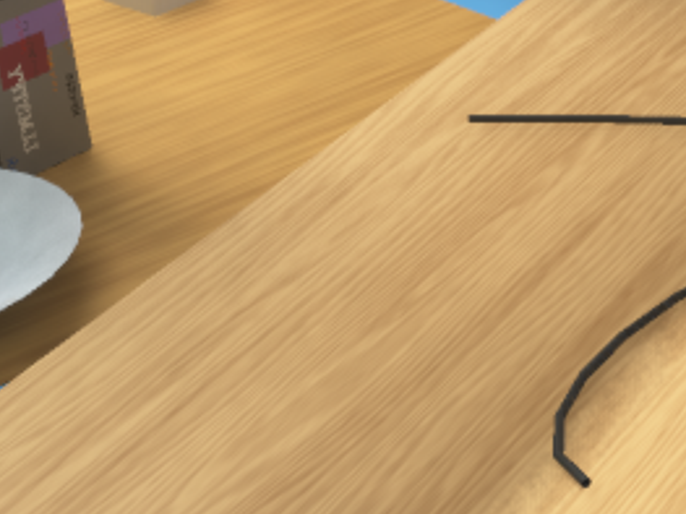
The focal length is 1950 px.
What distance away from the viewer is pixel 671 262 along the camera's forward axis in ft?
2.11

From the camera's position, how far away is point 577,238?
0.67 m

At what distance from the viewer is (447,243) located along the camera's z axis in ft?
2.21

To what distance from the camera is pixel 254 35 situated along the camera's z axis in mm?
894
